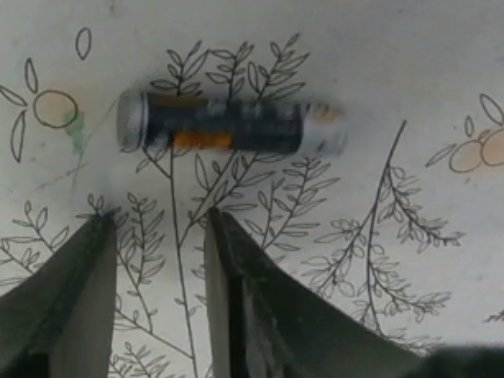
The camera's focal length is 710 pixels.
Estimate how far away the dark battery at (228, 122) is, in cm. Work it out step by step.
Real size ≈ 4.5 cm
Edge pixels: (117, 120), (345, 125)
Apparent size = √((345 − 117)² + (125 − 120)²) = 228 px
Depth = focal length × real size ÷ apparent size = 710 × 4.5 ÷ 228 = 14.0 cm
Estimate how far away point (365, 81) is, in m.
0.13
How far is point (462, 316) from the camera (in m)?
0.19
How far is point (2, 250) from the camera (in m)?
0.15
